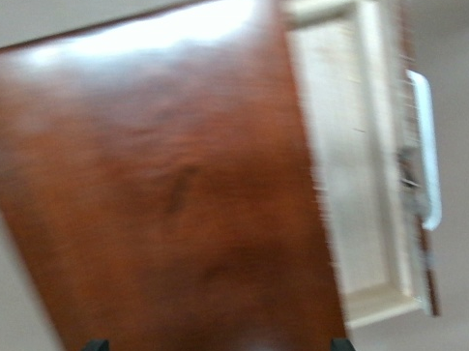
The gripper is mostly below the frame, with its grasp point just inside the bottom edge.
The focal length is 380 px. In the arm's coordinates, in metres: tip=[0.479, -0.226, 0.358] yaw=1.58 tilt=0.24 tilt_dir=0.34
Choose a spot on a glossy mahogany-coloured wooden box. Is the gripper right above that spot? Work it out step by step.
Glossy mahogany-coloured wooden box: pixel (163, 221)
Where the gripper would land: (216, 223)
Error right in the picture ≈ -0.042 m
Error up in the picture ≈ 0.004 m
Picture right, in the arm's axes = (cos(yaw), sin(yaw)) = (cos(1.58), sin(1.58)) = (-0.009, 1.000)
Picture up, in the arm's axes = (-sin(yaw), cos(yaw)) = (-1.000, -0.009)
Move = error right × picture right + error up × picture up = -0.042 × (-0.009, 1.000) + 0.004 × (-1.000, -0.009) = (-0.004, -0.042) m
Goal = tip + move = (0.479, -0.226) + (-0.004, -0.042) = (0.475, -0.268) m
Distance to move = √((-0.004)² + (-0.042)²) = 0.042 m
Lined up (within 0.02 m)? 0.042 ≥ 0.02, so no
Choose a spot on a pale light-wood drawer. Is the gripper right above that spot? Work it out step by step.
Pale light-wood drawer: pixel (352, 155)
Where the gripper would land: (216, 223)
Error right in the picture ≈ 0.146 m
Error up in the picture ≈ 0.037 m
Picture right, in the arm's axes = (cos(yaw), sin(yaw)) = (cos(1.58), sin(1.58)) = (-0.009, 1.000)
Picture up, in the arm's axes = (-sin(yaw), cos(yaw)) = (-1.000, -0.009)
Move = error right × picture right + error up × picture up = 0.146 × (-0.009, 1.000) + 0.037 × (-1.000, -0.009) = (-0.038, 0.146) m
Goal = tip + move = (0.479, -0.226) + (-0.038, 0.146) = (0.441, -0.080) m
Distance to move = √((-0.038)² + 0.146²) = 0.151 m
Lined up (within 0.02 m)? 0.151 ≥ 0.02, so no
